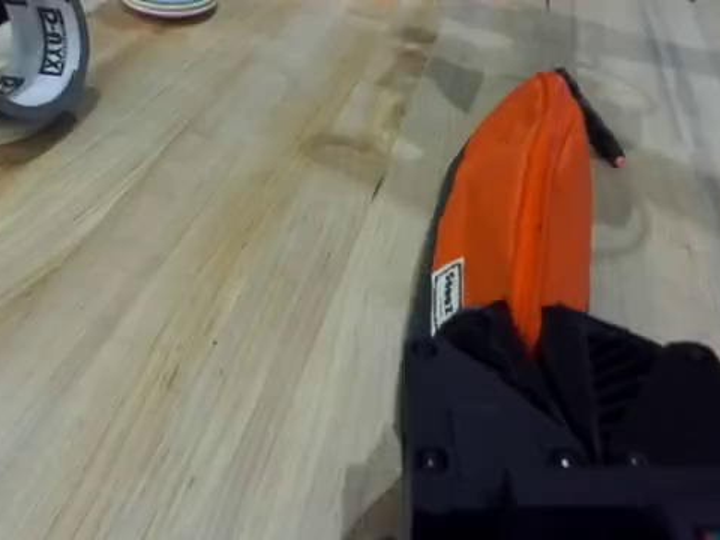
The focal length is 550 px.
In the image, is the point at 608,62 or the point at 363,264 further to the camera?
the point at 608,62

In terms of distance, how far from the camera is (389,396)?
0.257 meters

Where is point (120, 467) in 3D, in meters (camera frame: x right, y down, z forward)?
(-0.095, 0.079, 0.224)

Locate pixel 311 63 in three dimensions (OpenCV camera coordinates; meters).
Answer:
(-0.039, -0.169, 0.452)

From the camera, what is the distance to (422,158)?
1.259 ft

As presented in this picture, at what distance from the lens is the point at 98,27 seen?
1.479 ft

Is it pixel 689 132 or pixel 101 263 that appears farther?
pixel 689 132

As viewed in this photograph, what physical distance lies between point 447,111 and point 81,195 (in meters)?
0.264

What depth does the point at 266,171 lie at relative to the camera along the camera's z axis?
356 mm

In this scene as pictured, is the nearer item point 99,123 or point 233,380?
point 233,380

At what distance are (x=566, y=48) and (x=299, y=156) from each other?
32.7cm

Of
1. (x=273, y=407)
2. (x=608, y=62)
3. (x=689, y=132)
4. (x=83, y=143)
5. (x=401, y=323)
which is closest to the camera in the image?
(x=273, y=407)

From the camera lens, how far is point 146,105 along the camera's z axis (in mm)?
388

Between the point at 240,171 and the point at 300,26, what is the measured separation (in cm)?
21.1

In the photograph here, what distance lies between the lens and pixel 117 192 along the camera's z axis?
327 millimetres

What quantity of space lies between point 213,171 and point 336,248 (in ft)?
0.322

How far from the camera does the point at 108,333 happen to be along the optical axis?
0.265 m

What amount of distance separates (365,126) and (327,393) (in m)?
0.220

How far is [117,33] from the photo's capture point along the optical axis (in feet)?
1.467

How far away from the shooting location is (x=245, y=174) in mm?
351

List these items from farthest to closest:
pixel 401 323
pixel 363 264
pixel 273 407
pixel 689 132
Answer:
pixel 689 132, pixel 363 264, pixel 401 323, pixel 273 407

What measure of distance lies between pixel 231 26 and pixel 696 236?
15.96 inches

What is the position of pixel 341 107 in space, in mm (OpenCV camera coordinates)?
(-14, -123, 415)
